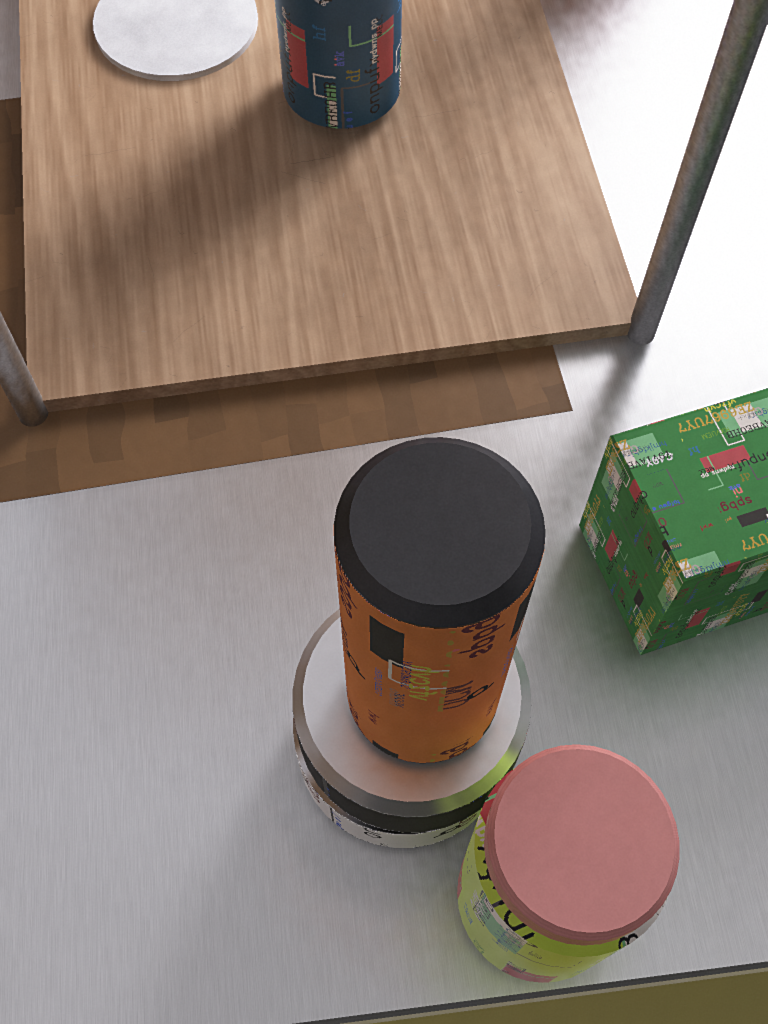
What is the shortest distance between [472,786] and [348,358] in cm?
22.9

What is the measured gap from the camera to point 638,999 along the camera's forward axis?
1035mm

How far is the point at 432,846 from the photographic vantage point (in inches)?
17.44

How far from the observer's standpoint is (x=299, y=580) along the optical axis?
0.495 metres

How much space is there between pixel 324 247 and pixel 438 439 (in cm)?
29.9

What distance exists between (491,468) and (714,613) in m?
0.211

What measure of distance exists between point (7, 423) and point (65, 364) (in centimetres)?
3.9

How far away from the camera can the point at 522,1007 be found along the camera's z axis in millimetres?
1032

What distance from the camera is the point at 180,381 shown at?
1.737ft

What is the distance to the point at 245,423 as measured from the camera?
531 mm

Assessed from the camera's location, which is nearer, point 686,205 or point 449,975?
point 449,975

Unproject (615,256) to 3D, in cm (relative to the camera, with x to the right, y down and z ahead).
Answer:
(11.5, -12.7, 56.4)

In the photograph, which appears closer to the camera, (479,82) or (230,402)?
(230,402)

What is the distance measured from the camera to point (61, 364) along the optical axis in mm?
534

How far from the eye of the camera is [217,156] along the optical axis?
1.949ft

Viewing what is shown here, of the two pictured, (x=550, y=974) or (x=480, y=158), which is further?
(x=480, y=158)

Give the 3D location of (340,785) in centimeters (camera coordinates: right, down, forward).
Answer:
(-1.5, 9.3, 38.6)

